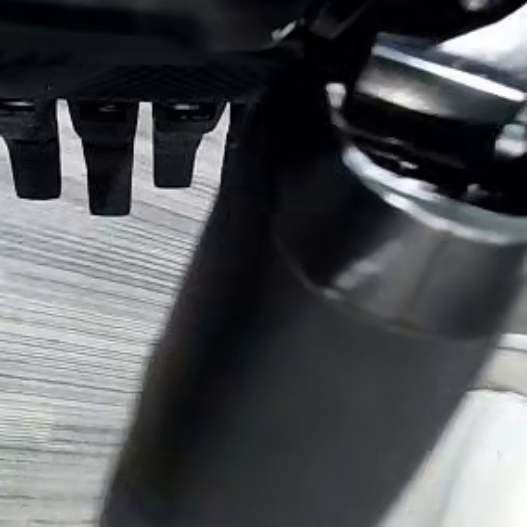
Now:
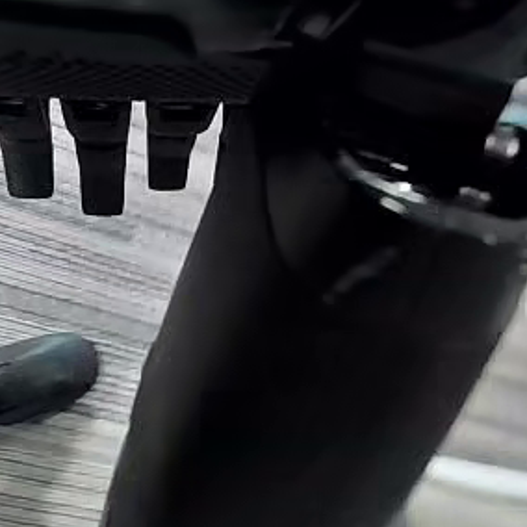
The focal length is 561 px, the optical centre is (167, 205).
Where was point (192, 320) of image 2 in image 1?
on the gripper
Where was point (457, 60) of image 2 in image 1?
on the gripper
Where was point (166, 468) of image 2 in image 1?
on the gripper
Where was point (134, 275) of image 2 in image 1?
hidden
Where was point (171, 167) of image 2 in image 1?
on the gripper
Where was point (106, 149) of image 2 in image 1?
on the gripper
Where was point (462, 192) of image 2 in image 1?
on the gripper
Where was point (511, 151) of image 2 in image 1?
on the gripper
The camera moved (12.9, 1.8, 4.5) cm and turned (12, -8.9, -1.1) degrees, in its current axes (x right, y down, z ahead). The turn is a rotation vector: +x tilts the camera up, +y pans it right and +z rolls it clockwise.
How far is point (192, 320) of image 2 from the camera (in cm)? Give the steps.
In image 1: it moves with the camera, so can't triangulate
Depth by eye: about 9.8 cm
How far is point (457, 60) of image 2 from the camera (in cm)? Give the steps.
In image 1: it moves with the camera, so can't triangulate
Depth by eye: about 7.1 cm
